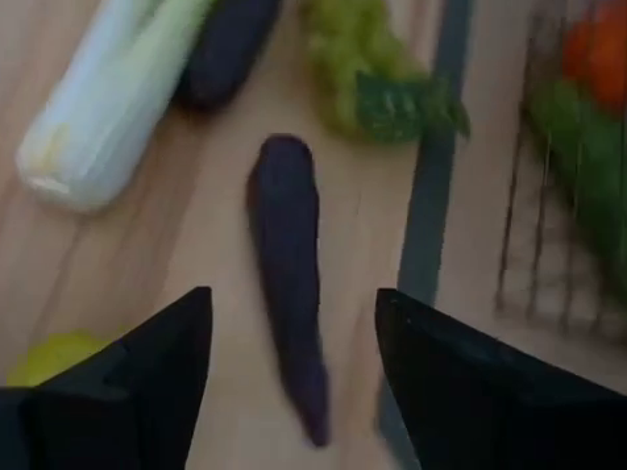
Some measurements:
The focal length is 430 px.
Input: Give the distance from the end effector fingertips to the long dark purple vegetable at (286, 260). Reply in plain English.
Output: From the fingertips, the distance to the long dark purple vegetable at (286, 260) comes to 10.8 centimetres.
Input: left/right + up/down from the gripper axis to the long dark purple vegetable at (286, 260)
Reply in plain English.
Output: To center the long dark purple vegetable at (286, 260) on the tool axis, the gripper moves 0.2 centimetres to the right and 3.0 centimetres down.
